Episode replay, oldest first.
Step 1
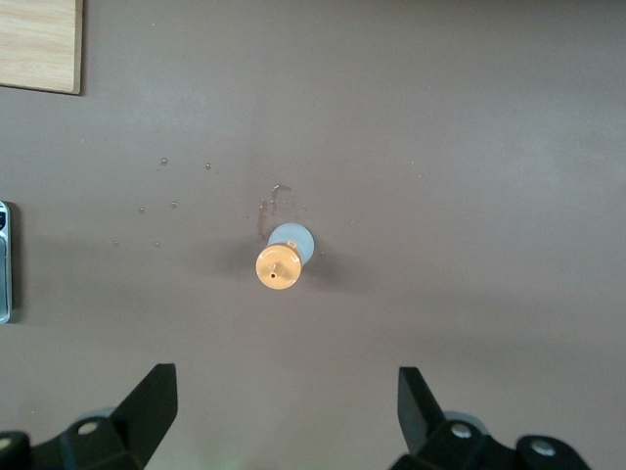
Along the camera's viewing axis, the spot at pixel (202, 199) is 0.59 meters out.
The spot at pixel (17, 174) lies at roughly 0.60 meters from the camera.
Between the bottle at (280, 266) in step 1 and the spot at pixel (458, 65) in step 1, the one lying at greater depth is the spot at pixel (458, 65) in step 1.
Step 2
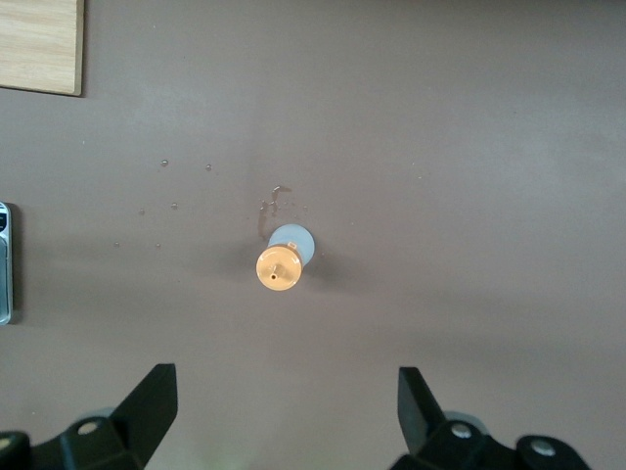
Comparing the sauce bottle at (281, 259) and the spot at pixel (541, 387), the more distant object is the spot at pixel (541, 387).
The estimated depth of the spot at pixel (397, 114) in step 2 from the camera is 0.56 meters.
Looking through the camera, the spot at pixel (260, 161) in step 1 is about 0.58 meters away.
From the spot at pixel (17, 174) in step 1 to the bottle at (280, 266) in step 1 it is 0.48 meters.
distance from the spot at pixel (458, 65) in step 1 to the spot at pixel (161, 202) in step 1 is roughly 0.50 meters
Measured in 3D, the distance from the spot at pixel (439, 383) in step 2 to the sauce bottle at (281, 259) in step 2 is 0.37 meters.
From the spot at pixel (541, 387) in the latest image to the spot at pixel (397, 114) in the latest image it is 0.50 meters.
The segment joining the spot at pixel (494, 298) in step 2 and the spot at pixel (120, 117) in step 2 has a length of 0.65 meters.
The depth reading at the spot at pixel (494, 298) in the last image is 0.60 meters.
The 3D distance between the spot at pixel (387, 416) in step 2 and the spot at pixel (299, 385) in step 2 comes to 0.16 meters.
